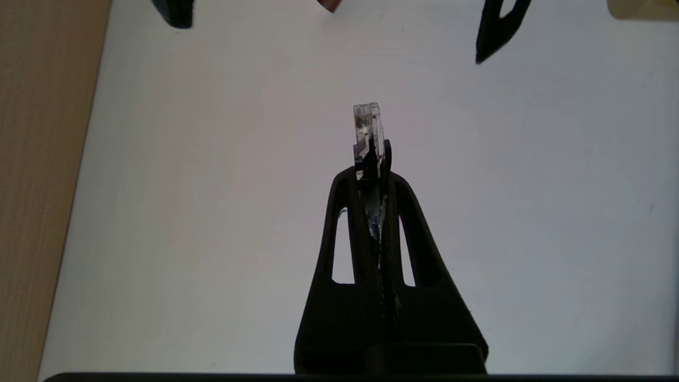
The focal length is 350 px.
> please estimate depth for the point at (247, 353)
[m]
0.418 m
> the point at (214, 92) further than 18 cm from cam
yes
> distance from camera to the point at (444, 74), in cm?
44.4 cm
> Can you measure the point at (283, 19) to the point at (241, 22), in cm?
5.4 cm
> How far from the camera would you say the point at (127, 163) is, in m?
0.430 m
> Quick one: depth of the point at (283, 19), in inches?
17.7 in
